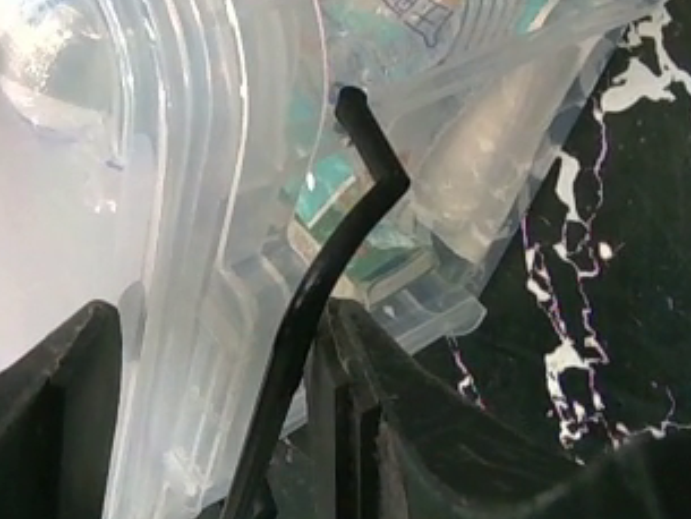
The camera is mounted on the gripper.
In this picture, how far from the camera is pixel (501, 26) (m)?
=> 0.165 metres
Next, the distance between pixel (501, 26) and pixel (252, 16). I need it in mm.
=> 68 millimetres
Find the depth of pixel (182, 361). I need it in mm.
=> 148 millimetres
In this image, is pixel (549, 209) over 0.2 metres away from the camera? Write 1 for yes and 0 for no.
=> 1
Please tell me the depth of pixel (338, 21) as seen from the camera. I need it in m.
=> 0.144 metres
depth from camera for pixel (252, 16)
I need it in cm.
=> 11.2 centimetres
